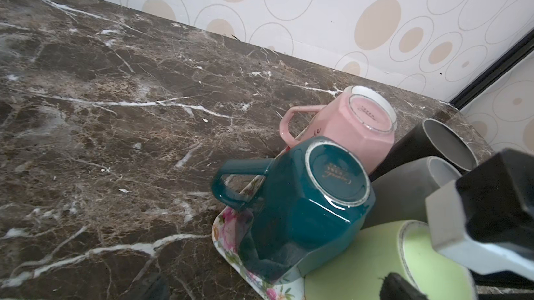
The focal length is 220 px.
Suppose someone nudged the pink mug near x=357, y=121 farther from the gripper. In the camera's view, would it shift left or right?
Right.
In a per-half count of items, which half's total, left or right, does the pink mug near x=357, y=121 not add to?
Left.
